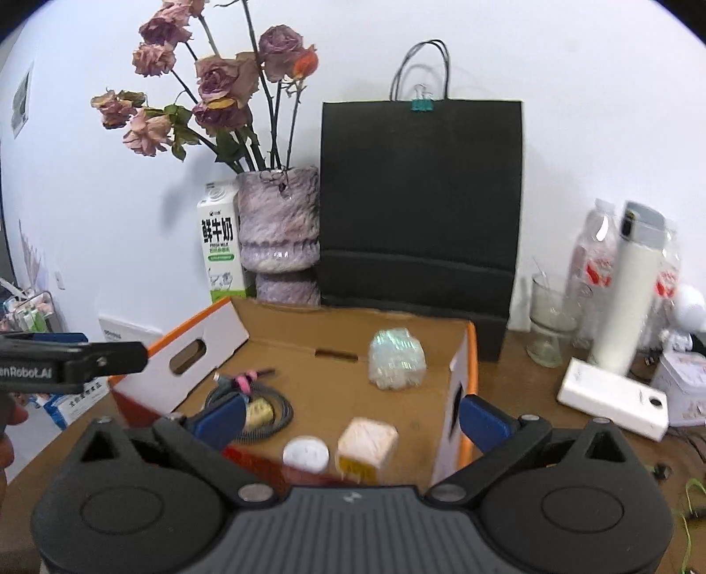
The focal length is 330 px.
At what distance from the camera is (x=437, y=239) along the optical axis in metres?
0.38

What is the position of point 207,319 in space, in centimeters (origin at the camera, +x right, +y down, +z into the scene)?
(-19.4, 0.2, 40.1)

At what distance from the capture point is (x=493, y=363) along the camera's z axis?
0.41 meters

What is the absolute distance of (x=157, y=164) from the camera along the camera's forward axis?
0.60 meters

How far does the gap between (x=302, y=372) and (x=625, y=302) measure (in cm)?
40.7

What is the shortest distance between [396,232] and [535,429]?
0.34 meters

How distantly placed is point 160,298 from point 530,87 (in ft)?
3.05

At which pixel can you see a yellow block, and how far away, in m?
(260,413), 0.306 m

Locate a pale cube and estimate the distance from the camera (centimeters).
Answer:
(366,444), 24.6 centimeters

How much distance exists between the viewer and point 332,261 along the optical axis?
43.4 cm

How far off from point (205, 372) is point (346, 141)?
0.34m

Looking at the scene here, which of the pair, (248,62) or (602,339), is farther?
(602,339)

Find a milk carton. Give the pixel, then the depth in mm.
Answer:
[221,252], 505 mm

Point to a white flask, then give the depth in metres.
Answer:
(627, 287), 0.283 metres

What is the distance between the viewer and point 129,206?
2.221ft

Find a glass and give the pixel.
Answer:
(552, 318)

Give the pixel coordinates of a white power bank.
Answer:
(613, 398)

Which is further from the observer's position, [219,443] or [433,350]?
[433,350]

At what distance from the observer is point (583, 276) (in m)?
0.39

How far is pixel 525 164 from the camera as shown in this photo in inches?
15.41

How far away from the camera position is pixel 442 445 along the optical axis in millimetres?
279

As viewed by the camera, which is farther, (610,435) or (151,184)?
(151,184)

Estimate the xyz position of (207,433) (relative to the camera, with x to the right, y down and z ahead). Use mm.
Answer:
(-49, 38, 95)
